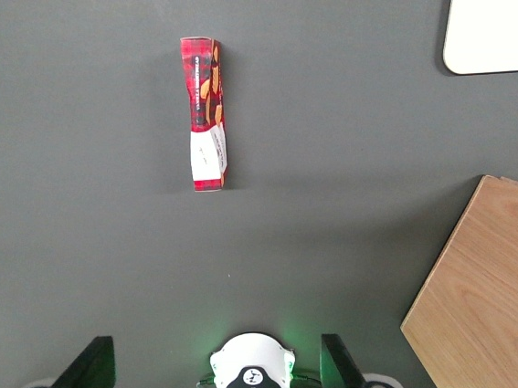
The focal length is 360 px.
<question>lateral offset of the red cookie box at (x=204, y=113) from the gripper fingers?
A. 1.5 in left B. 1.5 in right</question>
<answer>A</answer>
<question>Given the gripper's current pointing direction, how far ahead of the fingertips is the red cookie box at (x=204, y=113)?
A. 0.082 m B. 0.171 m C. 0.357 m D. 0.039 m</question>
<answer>C</answer>
